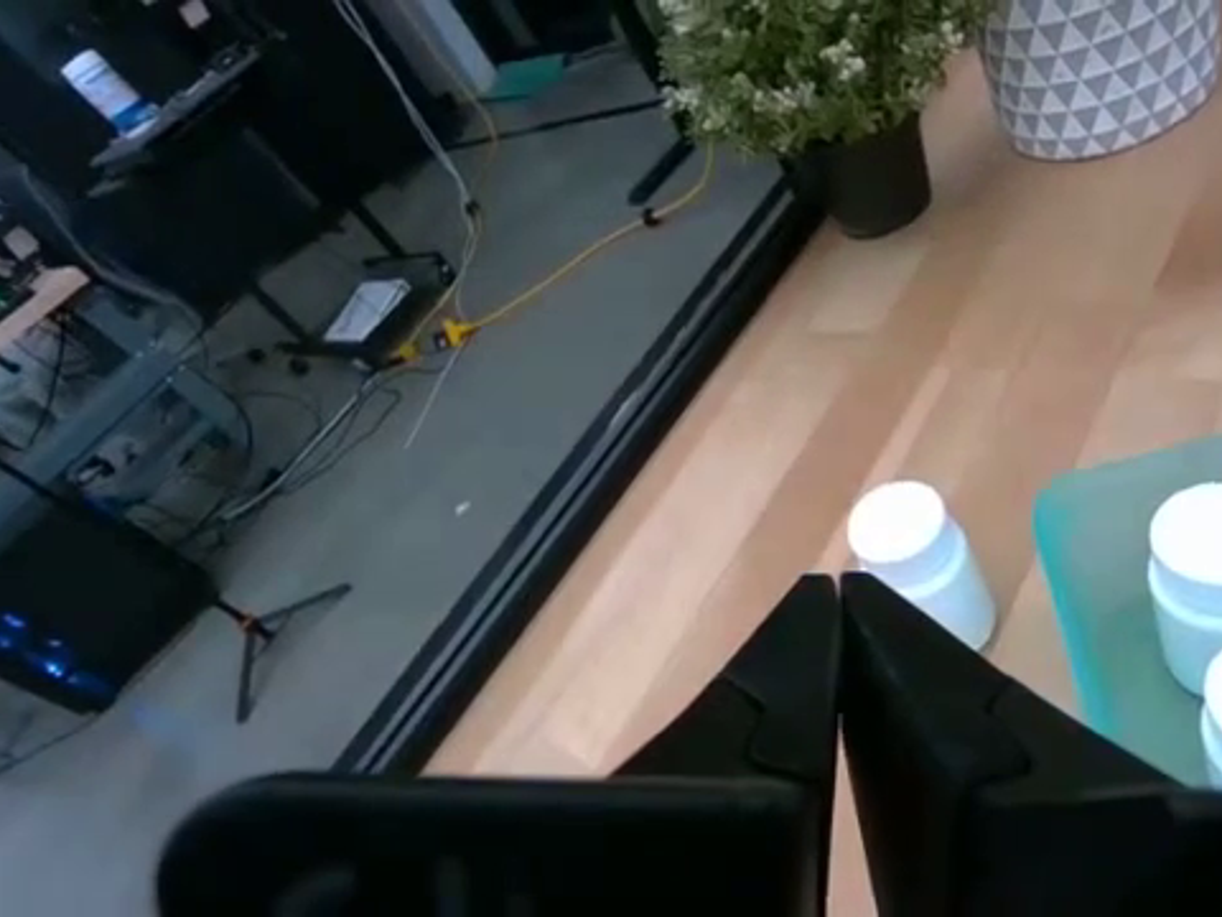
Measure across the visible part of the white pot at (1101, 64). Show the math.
Real size ≈ 12.6 cm
Opposite edges: (989, 80), (1215, 80)
Size in the image = 1215 - 989 = 226 px
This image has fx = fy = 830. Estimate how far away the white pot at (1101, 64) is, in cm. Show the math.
Distance from the camera = focal length * real size / size in the image = 830 * 12.6 / 226 = 46.3 cm
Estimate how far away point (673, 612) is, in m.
0.399
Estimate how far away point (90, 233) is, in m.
3.057
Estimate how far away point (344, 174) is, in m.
3.604
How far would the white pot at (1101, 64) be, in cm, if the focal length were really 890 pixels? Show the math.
Distance from the camera = focal length * real size / size in the image = 890 * 12.6 / 226 = 49.6 cm
